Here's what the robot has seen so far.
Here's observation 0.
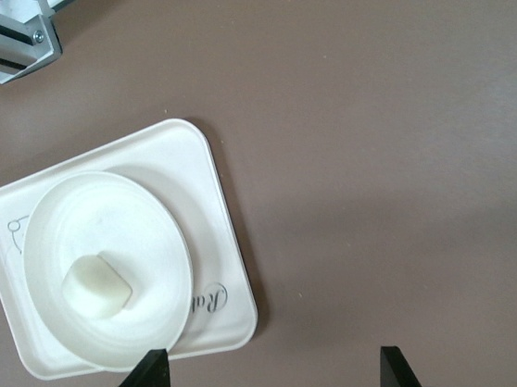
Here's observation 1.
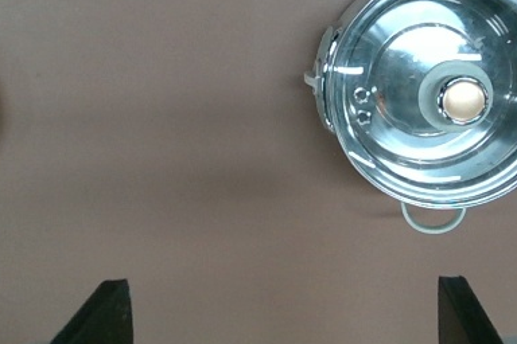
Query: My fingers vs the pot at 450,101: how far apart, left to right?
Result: 13.0 cm right, approximately.
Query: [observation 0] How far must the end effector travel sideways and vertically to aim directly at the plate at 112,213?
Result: That's 17.8 cm left and 4.7 cm up.
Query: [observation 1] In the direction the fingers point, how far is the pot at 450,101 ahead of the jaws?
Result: 30.3 cm from the fingertips.
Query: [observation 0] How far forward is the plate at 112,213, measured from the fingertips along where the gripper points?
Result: That'd be 21.0 cm.
